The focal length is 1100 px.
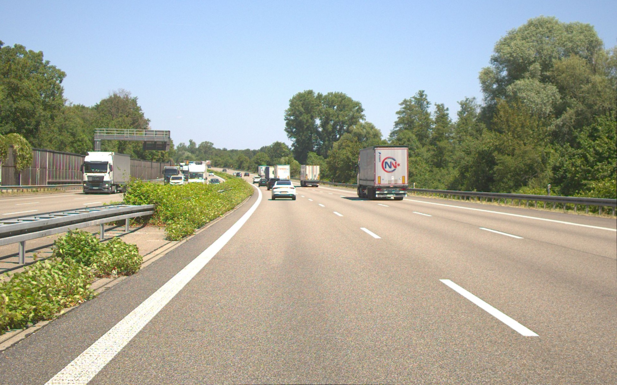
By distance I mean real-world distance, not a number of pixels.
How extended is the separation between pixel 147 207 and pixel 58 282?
702 inches

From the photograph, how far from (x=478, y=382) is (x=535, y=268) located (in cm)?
1108

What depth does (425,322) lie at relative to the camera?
38.6 ft

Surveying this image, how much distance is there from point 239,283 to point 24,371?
734 centimetres

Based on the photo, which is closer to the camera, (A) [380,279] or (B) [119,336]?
(B) [119,336]

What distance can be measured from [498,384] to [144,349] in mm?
3274

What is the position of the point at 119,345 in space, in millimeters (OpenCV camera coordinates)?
(-1707, 1420, 10054)

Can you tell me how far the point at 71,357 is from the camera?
928 cm

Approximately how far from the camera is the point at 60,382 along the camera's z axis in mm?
8131

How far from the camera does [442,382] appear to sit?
828cm

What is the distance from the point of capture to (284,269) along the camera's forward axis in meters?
18.8

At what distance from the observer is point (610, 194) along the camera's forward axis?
51.0m

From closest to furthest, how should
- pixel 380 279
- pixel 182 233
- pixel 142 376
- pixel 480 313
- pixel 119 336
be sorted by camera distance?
pixel 142 376 → pixel 119 336 → pixel 480 313 → pixel 380 279 → pixel 182 233

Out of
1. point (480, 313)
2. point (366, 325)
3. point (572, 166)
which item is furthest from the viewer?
point (572, 166)

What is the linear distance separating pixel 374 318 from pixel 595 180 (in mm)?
49046

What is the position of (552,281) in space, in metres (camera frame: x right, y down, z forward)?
(3.74, 1.40, 16.72)

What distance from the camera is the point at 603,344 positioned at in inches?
406

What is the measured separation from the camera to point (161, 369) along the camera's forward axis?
8769mm

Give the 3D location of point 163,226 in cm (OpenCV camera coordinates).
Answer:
(-428, 111, 3293)

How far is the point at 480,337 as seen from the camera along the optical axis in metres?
10.6

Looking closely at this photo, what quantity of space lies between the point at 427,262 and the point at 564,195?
45817 mm

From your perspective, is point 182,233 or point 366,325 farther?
point 182,233

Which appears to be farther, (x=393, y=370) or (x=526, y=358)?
(x=526, y=358)
